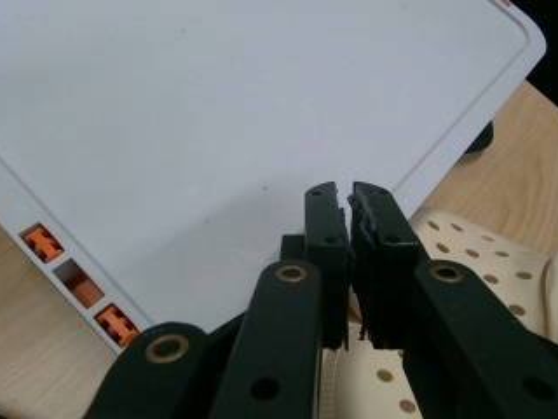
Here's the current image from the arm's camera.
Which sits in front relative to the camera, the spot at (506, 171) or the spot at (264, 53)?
the spot at (264, 53)

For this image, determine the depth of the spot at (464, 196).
35.6 centimeters

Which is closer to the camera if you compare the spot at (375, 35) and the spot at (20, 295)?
the spot at (375, 35)

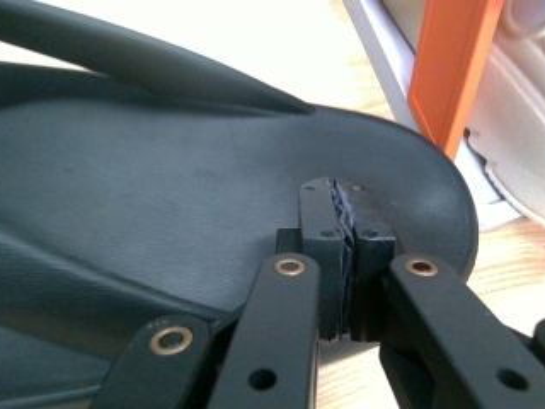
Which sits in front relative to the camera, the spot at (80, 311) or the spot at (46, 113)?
the spot at (80, 311)

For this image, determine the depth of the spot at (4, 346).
10.1 centimeters

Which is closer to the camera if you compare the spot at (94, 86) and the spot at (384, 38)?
the spot at (94, 86)

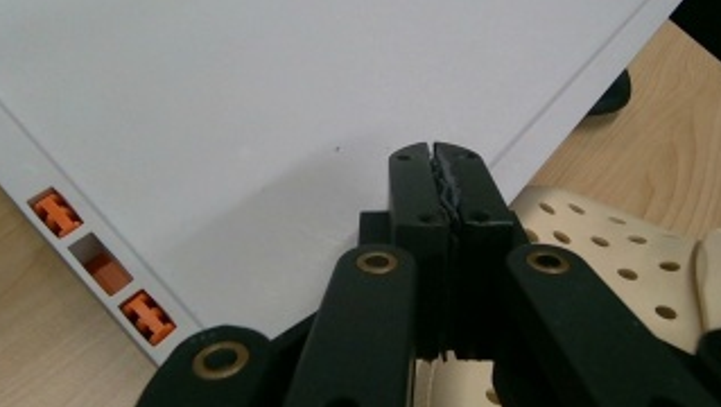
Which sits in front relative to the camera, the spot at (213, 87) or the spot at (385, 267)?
the spot at (385, 267)

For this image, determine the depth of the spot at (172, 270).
9.7 centimeters

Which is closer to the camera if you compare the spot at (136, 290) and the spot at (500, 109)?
the spot at (136, 290)

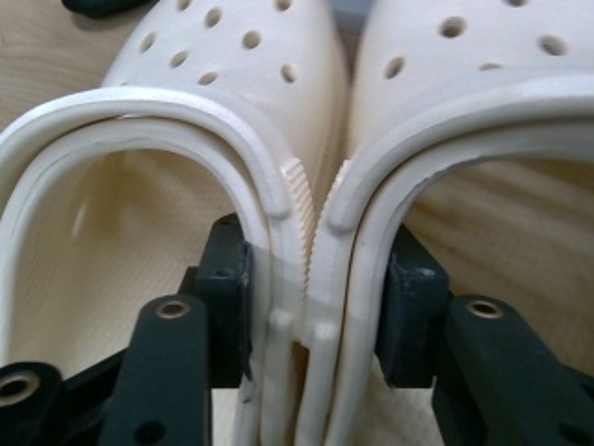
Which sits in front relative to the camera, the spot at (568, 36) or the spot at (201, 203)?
the spot at (568, 36)

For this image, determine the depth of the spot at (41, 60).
28.3 centimeters

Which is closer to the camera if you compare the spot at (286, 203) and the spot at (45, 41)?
the spot at (286, 203)

